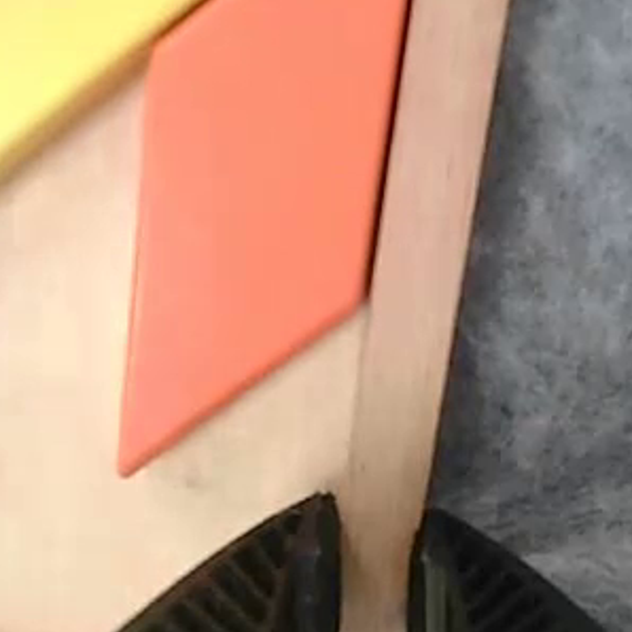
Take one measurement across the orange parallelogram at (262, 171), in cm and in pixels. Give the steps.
Actual size ≈ 2.6 cm
Edges: (143, 154), (380, 189)
Size in the image = √((380 − 143)² + (189 − 154)²) = 240 px
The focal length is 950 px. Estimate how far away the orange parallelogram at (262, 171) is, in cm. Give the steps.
Distance from the camera = focal length × actual size / size in the image = 950 × 2.6 / 240 = 10.3 cm
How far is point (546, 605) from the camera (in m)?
0.10
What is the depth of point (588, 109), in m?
0.11
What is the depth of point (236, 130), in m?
0.10
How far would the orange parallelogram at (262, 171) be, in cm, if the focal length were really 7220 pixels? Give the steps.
Distance from the camera = focal length × actual size / size in the image = 7220 × 2.6 / 240 = 78.2 cm
